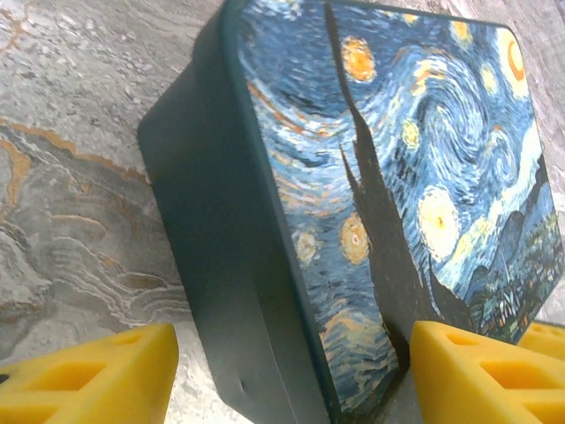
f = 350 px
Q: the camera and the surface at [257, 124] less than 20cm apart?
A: yes
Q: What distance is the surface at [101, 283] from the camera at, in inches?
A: About 4.6in.
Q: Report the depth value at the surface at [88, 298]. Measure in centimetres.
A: 11.3cm or so.
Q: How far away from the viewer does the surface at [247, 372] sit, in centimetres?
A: Roughly 10.4cm.
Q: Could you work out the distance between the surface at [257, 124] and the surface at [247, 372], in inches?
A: I'd say 2.9in.
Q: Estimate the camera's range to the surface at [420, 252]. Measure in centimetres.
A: The camera is 10.0cm from the surface at [420, 252].
